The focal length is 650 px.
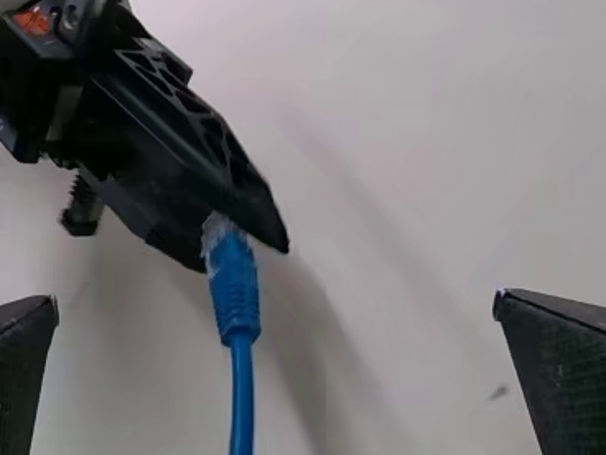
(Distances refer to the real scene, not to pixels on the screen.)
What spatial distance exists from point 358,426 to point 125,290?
0.102 m

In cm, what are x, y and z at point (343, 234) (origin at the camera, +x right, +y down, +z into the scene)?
(1.4, 0.3, 24.6)

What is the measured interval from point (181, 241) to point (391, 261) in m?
0.087

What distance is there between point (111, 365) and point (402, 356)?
0.099 m

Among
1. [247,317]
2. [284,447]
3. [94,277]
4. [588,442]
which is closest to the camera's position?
[588,442]

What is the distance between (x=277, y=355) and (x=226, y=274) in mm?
72

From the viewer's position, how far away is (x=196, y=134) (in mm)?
167

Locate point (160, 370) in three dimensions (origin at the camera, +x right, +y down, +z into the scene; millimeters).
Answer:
(-48, 49, 215)

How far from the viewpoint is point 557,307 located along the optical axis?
0.094 metres

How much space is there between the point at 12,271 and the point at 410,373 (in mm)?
164

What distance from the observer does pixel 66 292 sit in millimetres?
245

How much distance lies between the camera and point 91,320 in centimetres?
23.5

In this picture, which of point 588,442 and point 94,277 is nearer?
point 588,442

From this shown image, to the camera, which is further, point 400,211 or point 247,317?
point 400,211

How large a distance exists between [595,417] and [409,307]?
141mm

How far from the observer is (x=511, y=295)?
0.105m

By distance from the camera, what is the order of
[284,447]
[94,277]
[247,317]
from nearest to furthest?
[247,317] < [284,447] < [94,277]

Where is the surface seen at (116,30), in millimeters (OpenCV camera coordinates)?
(-54, -57, 184)

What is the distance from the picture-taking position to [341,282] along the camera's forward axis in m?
0.231

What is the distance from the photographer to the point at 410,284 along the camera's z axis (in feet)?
0.747

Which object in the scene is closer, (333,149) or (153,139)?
(153,139)

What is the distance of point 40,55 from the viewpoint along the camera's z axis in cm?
16.6

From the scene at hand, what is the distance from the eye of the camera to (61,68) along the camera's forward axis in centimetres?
17.1
